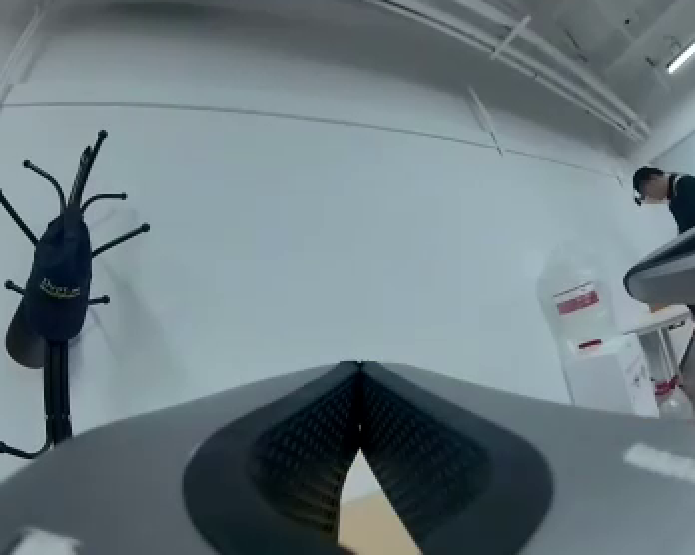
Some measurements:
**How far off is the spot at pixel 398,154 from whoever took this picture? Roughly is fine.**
1.3 meters from the camera.

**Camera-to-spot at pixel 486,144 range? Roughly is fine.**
Somewhere near 1.6 meters.

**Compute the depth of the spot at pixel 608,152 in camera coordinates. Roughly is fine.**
Looks like 2.8 meters.

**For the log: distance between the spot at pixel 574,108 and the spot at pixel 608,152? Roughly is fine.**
0.7 meters

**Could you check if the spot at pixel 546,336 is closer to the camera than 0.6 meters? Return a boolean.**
False

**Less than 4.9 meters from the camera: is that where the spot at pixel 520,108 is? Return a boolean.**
True

